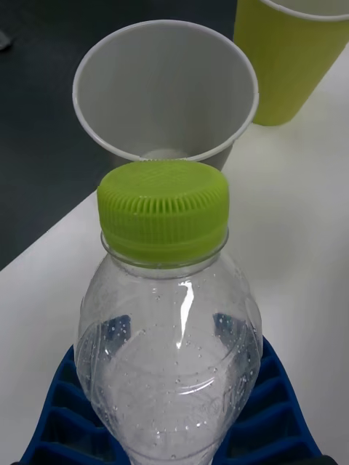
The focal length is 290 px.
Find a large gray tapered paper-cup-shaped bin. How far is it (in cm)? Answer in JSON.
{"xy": [150, 89], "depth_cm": 42.9}
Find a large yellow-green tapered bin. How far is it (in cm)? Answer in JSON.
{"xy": [287, 52], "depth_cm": 41.2}
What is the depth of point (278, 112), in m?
0.544
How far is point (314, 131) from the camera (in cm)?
57.8
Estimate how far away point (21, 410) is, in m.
0.411
